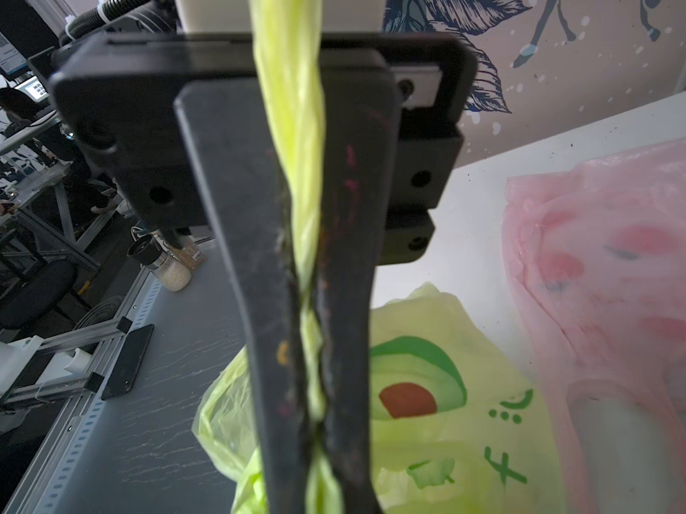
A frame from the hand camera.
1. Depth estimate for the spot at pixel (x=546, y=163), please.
approximately 0.540 meters
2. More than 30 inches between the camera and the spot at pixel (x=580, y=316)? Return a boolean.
false
